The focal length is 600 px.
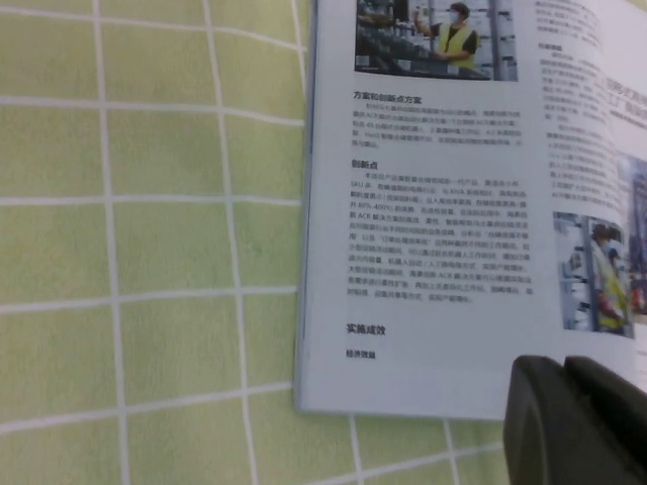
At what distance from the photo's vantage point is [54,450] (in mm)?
220

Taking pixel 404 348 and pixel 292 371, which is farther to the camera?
pixel 404 348

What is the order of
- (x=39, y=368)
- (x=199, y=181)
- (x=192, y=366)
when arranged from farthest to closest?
(x=199, y=181) > (x=192, y=366) > (x=39, y=368)

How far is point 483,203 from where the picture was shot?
0.34 metres

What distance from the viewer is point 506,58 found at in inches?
15.14

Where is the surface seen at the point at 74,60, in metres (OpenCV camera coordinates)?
(-0.111, -0.082, 0.270)

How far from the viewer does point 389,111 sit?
0.33 metres

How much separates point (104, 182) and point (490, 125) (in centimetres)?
22.3

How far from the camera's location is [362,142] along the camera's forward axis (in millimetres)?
319

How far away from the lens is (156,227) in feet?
0.85

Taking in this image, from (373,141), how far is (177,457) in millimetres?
182

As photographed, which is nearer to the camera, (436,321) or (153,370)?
(153,370)

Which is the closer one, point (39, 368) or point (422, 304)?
point (39, 368)

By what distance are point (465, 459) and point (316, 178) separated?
0.499 ft

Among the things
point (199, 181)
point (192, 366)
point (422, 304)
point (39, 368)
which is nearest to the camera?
point (39, 368)

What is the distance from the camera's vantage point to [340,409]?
27.0 cm

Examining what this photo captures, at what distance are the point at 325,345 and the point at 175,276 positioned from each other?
2.89 inches

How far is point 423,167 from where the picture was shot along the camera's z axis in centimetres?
33.1

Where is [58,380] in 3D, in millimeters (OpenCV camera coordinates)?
(-99, 51, 227)

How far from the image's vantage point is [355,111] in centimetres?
32.4

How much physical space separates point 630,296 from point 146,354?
0.916 feet

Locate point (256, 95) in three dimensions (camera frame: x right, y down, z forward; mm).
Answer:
(-34, -74, 302)

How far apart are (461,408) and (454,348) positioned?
29mm
